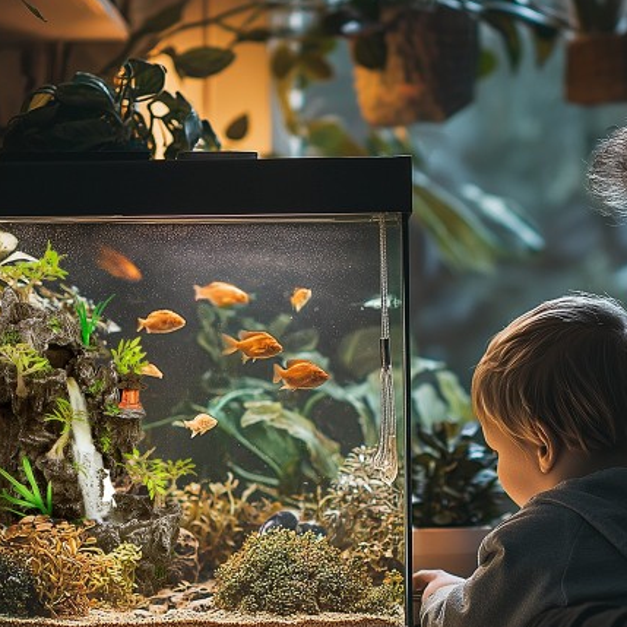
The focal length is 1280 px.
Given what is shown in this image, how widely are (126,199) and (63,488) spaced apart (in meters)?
0.42

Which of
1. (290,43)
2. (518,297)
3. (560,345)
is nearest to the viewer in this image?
(560,345)

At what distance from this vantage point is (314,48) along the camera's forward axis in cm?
282

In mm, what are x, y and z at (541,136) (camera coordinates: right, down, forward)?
(844, -655, 4712)

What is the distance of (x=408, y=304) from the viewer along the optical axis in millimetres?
1692

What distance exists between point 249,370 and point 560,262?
9.13ft

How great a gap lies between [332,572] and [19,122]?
762 mm

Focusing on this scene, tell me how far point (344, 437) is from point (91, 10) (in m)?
0.95

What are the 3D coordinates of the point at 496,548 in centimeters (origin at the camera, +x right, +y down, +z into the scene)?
(22, 29, 155)

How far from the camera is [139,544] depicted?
1.80 metres

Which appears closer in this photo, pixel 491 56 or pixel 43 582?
pixel 43 582

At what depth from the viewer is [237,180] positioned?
5.57 ft

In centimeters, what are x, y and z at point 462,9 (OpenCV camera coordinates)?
(31, -63, 265)

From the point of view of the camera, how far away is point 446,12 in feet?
8.63

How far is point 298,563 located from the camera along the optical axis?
5.74ft

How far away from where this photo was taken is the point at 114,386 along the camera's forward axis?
72.6 inches

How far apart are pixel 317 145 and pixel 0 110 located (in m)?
0.72

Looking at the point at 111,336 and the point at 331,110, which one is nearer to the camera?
the point at 111,336

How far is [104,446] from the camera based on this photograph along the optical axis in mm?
1849

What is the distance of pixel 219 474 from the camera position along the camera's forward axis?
185 cm

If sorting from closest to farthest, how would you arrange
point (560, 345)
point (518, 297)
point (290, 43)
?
point (560, 345) → point (290, 43) → point (518, 297)

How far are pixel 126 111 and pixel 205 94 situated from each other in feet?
2.70
